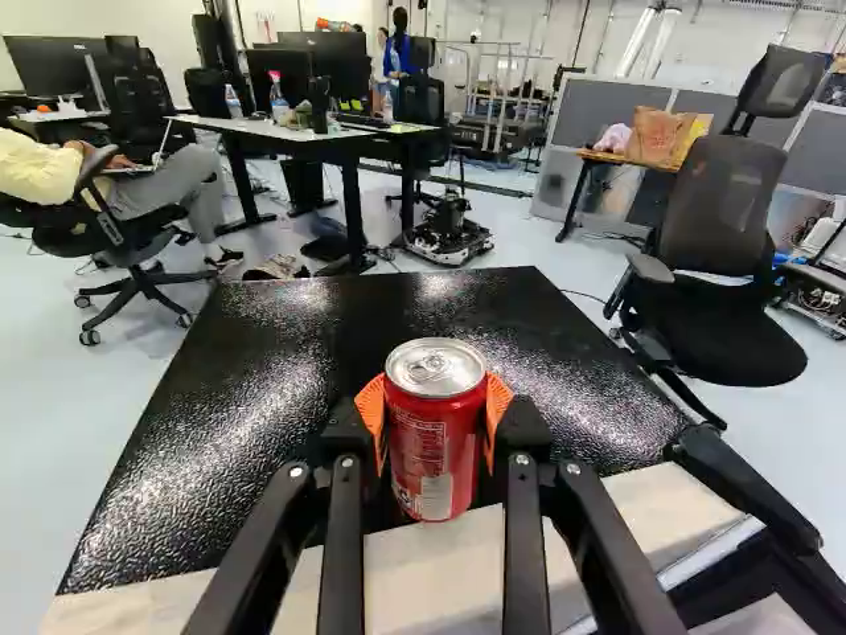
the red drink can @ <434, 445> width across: 0.048 m.
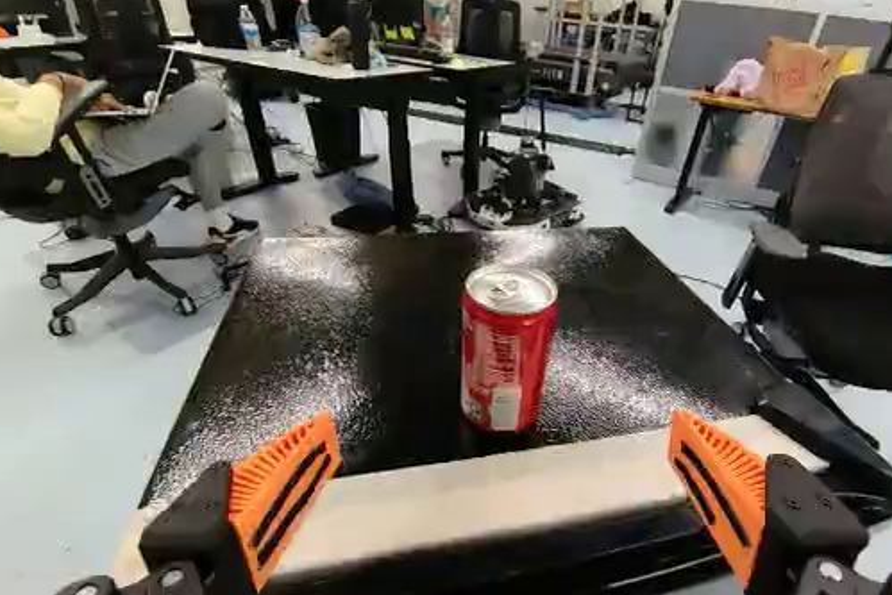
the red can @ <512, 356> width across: 0.055 m.
